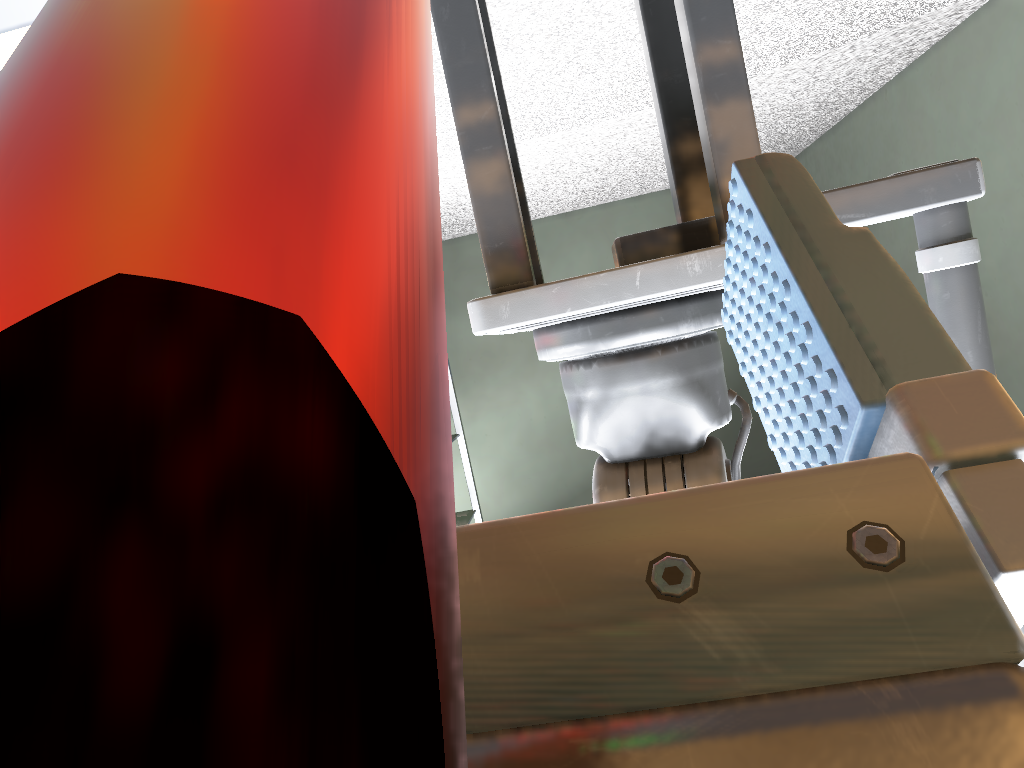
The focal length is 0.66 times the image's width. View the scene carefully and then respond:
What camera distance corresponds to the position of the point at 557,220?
533.3 centimetres

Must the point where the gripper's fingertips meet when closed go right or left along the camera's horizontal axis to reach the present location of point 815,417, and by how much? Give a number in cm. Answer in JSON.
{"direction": "right", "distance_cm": 4.8}

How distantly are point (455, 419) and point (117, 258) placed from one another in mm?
4799

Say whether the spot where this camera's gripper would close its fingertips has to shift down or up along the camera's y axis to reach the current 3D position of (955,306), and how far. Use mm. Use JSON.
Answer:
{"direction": "up", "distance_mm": 36}

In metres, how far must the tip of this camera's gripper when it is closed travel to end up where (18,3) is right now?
0.128

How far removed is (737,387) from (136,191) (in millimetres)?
5560

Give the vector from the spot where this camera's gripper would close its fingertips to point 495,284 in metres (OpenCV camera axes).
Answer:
(-0.002, -0.041, 0.262)

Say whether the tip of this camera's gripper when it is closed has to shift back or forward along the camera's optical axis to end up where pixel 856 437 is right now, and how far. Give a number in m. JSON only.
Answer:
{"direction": "back", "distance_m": 0.048}

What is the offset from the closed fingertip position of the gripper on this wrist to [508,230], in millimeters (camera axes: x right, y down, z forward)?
(5, -71, 259)

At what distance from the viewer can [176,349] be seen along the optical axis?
0.039m

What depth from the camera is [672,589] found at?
0.061 m

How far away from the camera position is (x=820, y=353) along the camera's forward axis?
8.8 cm

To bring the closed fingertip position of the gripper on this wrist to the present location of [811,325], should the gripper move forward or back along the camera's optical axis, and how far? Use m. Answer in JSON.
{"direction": "back", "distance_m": 0.041}

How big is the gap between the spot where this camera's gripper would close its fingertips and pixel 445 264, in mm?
5422

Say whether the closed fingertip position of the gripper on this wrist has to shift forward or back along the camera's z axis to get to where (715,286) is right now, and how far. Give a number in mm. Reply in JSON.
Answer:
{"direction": "forward", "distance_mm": 251}

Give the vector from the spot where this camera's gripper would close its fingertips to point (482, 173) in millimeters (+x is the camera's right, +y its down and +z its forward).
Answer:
(-9, -103, 258)

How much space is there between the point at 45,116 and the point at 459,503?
5665 millimetres

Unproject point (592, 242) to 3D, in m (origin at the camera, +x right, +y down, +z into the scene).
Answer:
(0.624, -1.097, 5.319)

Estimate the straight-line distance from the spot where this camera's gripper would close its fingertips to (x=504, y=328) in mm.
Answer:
251

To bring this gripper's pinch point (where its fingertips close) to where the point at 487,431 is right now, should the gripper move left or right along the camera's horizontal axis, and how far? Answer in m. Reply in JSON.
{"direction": "left", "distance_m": 0.190}
